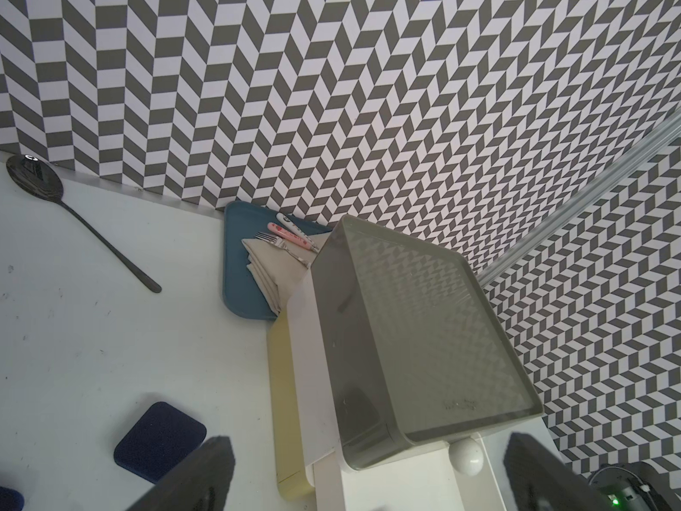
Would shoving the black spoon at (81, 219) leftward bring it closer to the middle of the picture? no
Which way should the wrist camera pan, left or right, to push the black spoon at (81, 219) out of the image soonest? right
